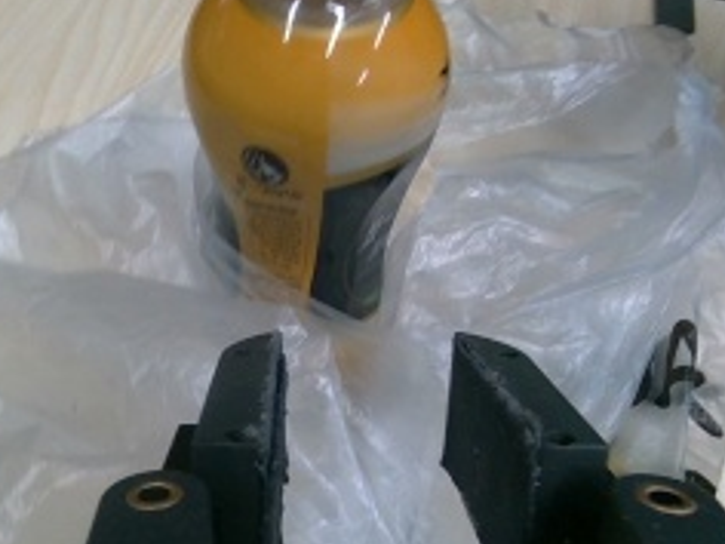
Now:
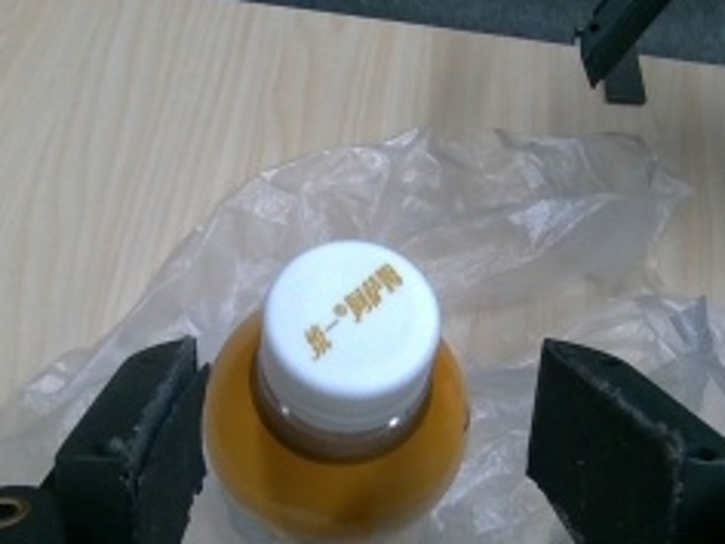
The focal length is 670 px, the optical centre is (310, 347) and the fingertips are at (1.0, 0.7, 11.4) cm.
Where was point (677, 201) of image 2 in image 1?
[711, 104]
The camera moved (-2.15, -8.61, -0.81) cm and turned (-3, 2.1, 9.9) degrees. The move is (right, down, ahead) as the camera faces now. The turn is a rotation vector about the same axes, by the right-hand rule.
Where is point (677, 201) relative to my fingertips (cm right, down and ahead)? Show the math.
In image 1: (711, 104)
Lens distortion: small
Corrected for the turn = (711, 104) rotated by (3, -2.1, -9.9) degrees = (637, 5)
Parallax in y = 5 − 201 = -196 px
Pixels from centre = 5 − 347 = -342 px
Depth = (focal length × move down − pixels from centre × move ahead) ÷ parallax = (670 × (-8.61) − (-342) × (-0.81)) ÷ (-196) = (-5768.7 − 277.02) ÷ (-196) = -6045.72 ÷ (-196) = 30.8 cm
Right of the camera ≈ 17.0 cm
Down from the camera ≈ -6.8 cm
Offset = (right, down, depth) − fingertips = (17.0, -6.8, 30.8) − (1.0, 0.7, 11.4) = (16.0, -7.5, 19.4) cm
Is that point where the fingertips would close? no
